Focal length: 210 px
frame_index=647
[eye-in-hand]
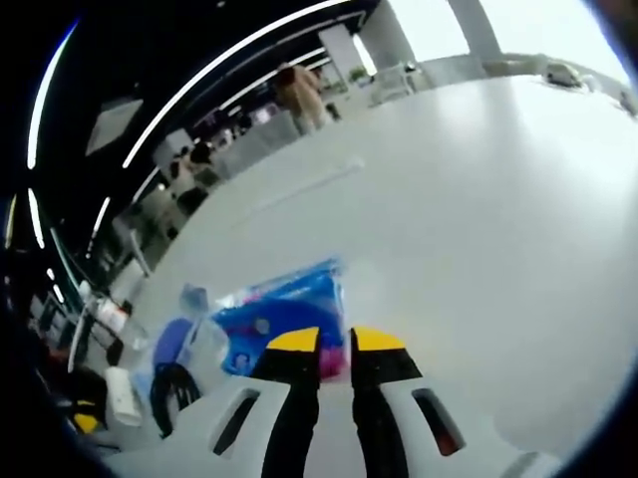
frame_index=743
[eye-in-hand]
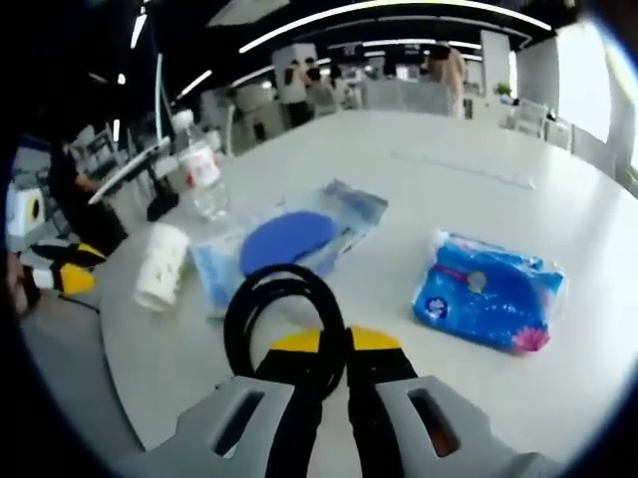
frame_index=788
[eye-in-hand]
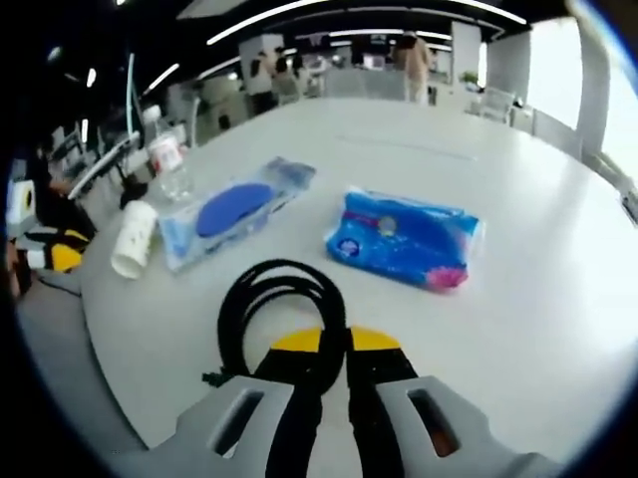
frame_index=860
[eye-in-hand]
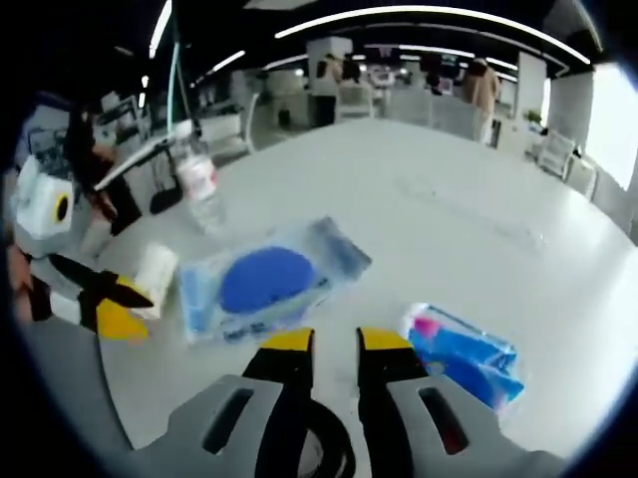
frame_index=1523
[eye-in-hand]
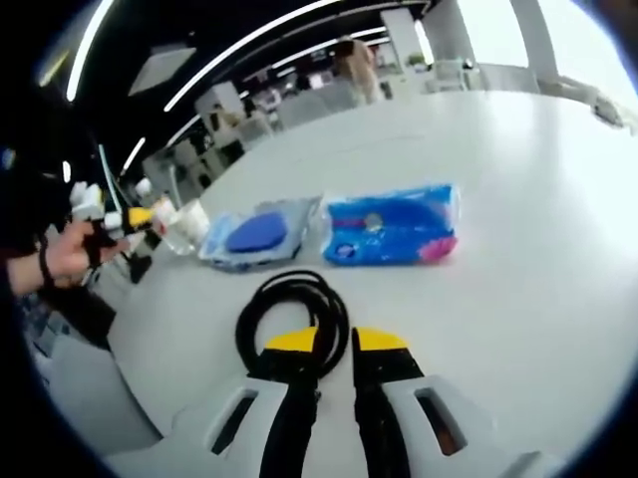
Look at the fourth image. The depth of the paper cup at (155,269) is 177 mm.
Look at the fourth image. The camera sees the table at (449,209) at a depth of 306 mm.
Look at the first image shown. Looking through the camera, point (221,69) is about 3031 mm away.
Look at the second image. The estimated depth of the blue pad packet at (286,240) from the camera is 214 mm.
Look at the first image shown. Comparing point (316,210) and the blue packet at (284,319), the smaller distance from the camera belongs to the blue packet at (284,319).
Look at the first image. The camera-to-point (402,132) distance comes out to 405 mm.
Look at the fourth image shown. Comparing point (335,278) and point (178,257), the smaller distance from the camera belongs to point (335,278).
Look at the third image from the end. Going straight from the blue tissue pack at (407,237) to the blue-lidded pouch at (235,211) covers 195 mm.
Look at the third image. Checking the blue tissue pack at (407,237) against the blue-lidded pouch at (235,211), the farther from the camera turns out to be the blue-lidded pouch.
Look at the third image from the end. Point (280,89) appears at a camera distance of 2400 mm.
